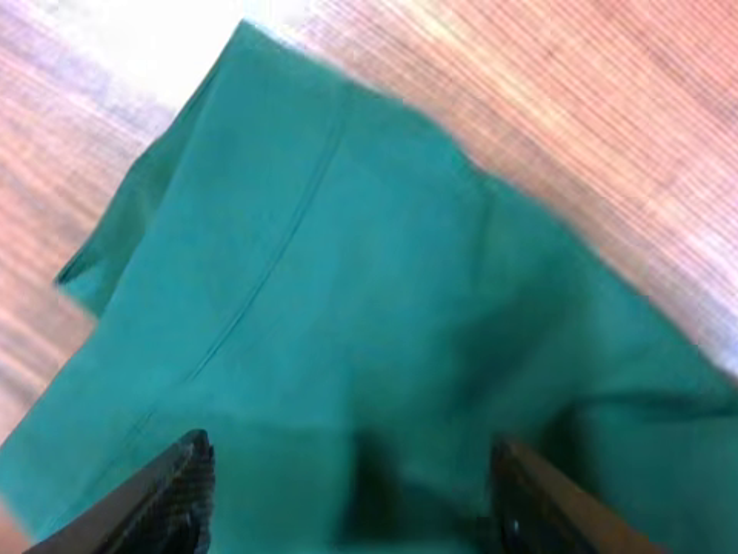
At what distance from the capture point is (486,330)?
22.3 centimetres

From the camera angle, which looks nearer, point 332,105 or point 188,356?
point 332,105

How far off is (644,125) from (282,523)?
0.243 meters

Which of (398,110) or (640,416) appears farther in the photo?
(640,416)

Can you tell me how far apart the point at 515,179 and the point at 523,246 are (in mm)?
29

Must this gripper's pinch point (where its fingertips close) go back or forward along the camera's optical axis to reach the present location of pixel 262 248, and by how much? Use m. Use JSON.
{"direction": "forward", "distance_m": 0.111}

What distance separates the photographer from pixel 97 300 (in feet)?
0.707

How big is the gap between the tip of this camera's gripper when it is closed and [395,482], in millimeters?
167

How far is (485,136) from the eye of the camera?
0.204 metres

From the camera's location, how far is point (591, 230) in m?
0.218

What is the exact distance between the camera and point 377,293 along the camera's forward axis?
21.5 cm

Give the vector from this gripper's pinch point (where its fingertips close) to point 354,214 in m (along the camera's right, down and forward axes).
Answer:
(-0.002, -0.060, 0.111)

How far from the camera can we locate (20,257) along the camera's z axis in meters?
0.212

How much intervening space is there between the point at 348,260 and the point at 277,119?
0.208 feet

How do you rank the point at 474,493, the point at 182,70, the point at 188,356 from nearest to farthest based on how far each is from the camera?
the point at 182,70 < the point at 188,356 < the point at 474,493

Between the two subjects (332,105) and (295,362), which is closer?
(332,105)

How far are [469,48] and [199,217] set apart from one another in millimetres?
126

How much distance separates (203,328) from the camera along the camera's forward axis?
0.215 meters

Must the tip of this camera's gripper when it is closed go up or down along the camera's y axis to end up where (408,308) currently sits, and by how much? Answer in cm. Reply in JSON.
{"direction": "up", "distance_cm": 2.0}

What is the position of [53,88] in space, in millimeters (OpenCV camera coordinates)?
(-125, -74, 191)

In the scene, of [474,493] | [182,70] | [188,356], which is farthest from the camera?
[474,493]

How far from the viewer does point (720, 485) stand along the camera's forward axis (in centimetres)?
23.3

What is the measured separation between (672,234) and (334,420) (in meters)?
0.173

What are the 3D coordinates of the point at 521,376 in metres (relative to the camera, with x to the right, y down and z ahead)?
(0.070, 0.045, 0.230)

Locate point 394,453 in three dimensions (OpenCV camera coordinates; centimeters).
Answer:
(1.2, 8.5, 24.2)

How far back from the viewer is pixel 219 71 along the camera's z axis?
19.2cm

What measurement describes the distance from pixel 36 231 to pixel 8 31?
3.07 inches
